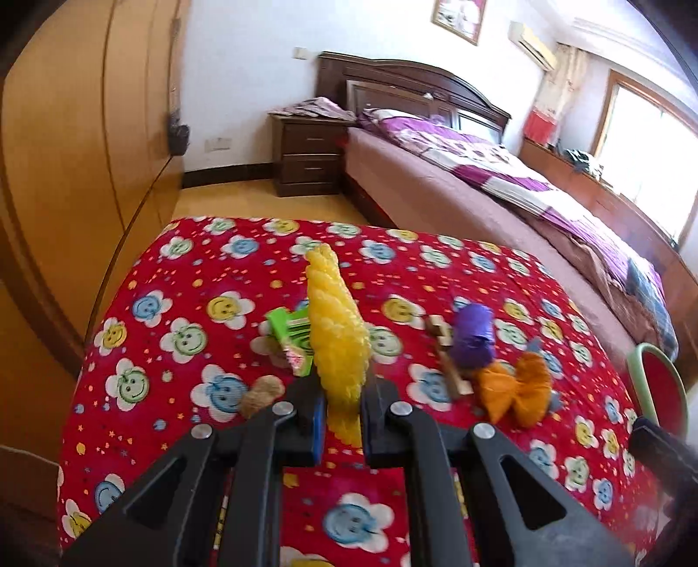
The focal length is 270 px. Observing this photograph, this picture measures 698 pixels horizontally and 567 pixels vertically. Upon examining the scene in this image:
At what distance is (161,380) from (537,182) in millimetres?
2099

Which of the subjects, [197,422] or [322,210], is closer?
[197,422]

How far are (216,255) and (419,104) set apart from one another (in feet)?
6.91

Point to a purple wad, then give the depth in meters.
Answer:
(473, 334), 0.177 meters

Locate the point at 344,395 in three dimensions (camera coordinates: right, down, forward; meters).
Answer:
(0.000, 0.037, 0.088)

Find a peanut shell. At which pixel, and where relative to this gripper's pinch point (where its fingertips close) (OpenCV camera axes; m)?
(262, 395), offset (-0.049, 0.028, 0.013)

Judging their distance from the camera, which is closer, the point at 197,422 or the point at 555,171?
the point at 197,422

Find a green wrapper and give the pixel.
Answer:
(290, 338)

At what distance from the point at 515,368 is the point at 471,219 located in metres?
0.74

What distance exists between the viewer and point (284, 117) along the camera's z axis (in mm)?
1289

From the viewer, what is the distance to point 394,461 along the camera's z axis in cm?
6.5

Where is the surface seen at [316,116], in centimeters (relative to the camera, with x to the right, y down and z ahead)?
(-17.3, -101.8, 135.0)

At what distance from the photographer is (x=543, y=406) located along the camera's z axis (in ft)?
0.48

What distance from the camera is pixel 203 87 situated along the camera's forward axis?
45.07 inches

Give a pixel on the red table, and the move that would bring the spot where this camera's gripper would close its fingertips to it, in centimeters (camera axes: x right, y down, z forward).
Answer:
[183, 388], offset (-10.7, 3.1, 1.4)

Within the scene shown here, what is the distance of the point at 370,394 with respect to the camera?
0.09m

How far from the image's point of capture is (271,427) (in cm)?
6.9

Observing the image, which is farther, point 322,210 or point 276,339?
point 322,210

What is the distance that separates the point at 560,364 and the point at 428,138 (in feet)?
4.97

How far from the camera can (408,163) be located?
42.85 inches

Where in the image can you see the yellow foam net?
(338, 340)

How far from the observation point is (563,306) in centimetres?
27.8

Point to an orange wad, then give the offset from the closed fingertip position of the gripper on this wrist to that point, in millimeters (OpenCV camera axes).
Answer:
(517, 393), offset (130, 44, 30)
